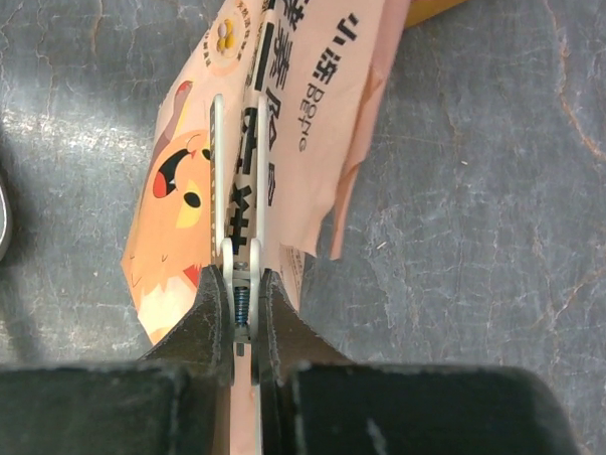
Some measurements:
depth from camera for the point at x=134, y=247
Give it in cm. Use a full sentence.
The z-distance from the camera to the point at x=134, y=247 is 24.5cm.
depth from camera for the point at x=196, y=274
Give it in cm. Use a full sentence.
The z-distance from the camera to the point at x=196, y=274 is 21.6cm.
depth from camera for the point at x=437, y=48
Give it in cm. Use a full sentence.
The z-distance from the camera to the point at x=437, y=48 is 39.5cm.
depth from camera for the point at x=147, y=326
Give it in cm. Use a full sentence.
The z-distance from the camera to the point at x=147, y=326 is 22.5cm.
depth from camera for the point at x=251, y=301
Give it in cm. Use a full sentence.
The z-distance from the camera to the point at x=251, y=301 is 11.5cm.
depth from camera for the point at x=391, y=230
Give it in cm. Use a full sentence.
The z-distance from the camera to the point at x=391, y=230 is 37.1cm.
